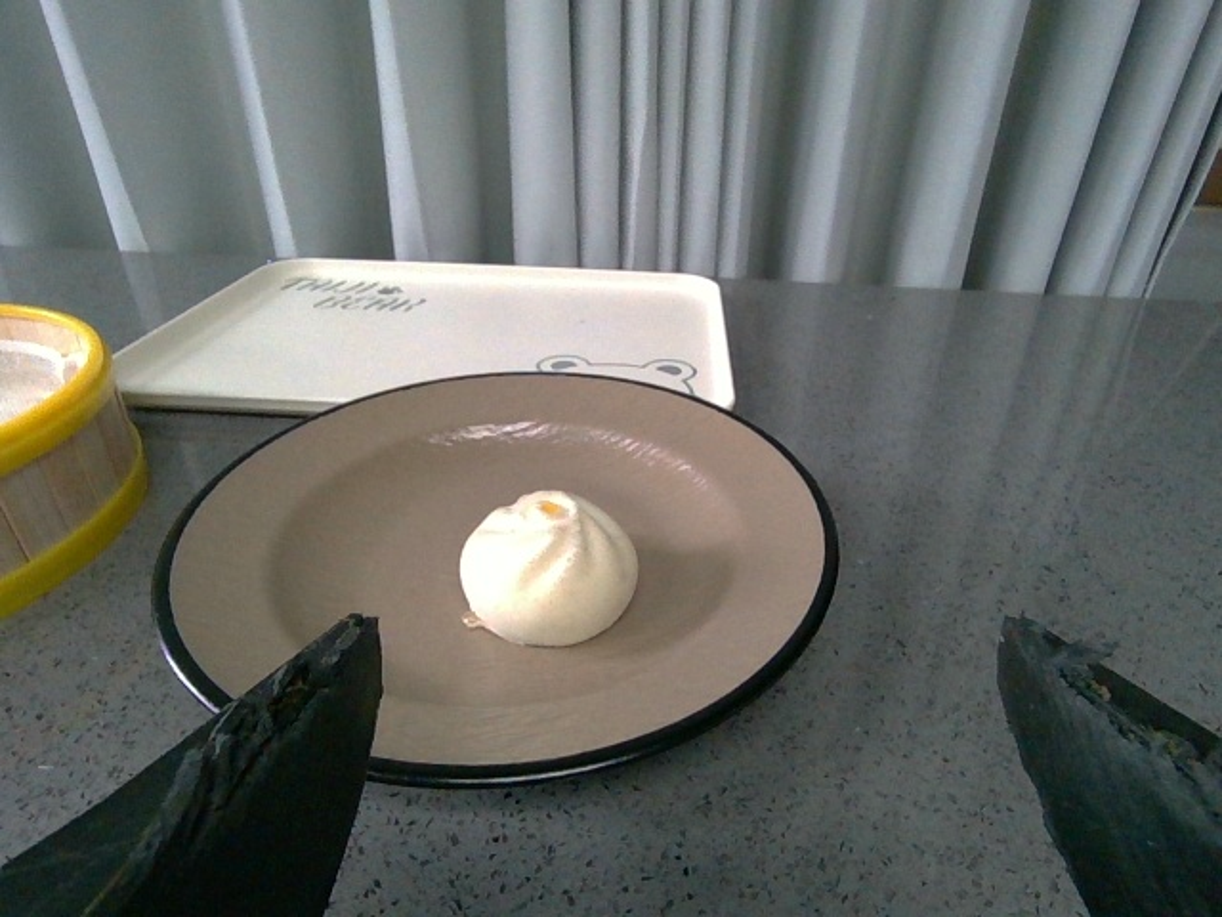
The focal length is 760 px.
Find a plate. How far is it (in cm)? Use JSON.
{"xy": [289, 537], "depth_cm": 27.4}
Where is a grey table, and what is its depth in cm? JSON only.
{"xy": [993, 440], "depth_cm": 42.4}
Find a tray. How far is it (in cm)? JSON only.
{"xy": [422, 325], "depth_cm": 56.4}
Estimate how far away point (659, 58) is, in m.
0.585
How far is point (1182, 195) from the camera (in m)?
0.618
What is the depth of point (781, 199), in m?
0.676
